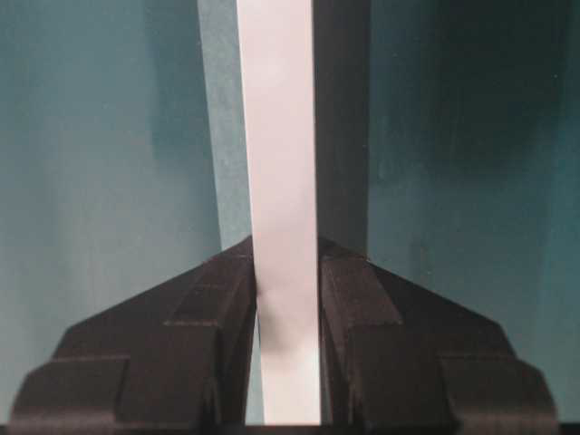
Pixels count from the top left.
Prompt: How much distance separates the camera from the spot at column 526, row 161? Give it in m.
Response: approx. 0.169 m

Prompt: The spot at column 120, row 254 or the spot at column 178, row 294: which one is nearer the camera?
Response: the spot at column 178, row 294

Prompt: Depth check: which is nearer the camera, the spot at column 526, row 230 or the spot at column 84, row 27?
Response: the spot at column 84, row 27

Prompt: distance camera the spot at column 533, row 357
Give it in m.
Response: approx. 0.200 m

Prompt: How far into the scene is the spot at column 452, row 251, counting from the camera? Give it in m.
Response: approx. 0.182 m

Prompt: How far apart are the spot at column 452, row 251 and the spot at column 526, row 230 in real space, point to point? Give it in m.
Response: approx. 0.022 m

